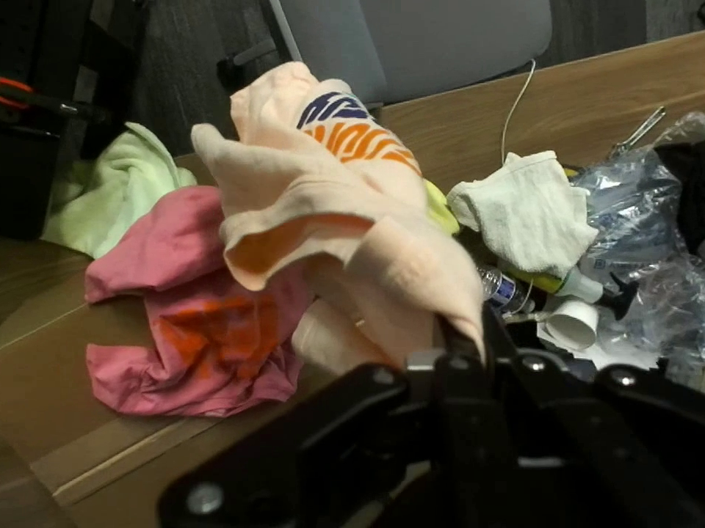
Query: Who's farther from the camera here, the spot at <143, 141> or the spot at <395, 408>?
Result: the spot at <143, 141>
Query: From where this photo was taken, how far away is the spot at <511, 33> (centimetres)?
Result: 106.4 cm
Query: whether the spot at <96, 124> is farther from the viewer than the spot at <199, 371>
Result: yes
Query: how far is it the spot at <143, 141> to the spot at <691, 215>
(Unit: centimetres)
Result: 93.3 cm
